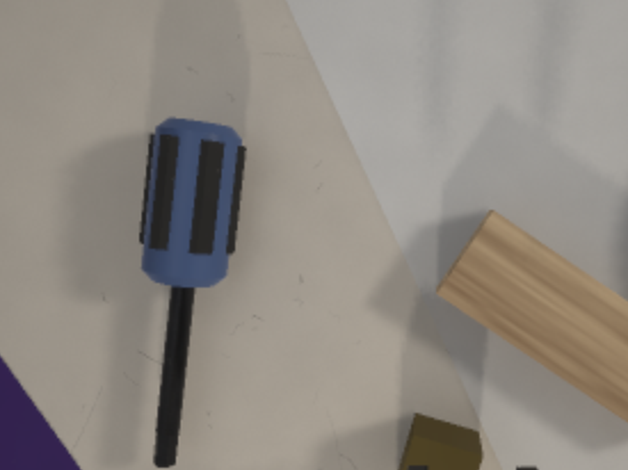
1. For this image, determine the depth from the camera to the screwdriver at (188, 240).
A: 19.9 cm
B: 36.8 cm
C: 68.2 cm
A
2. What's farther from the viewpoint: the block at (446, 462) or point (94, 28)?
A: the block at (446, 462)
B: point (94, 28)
B
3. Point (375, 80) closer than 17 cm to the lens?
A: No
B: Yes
A
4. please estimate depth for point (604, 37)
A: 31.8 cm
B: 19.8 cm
B
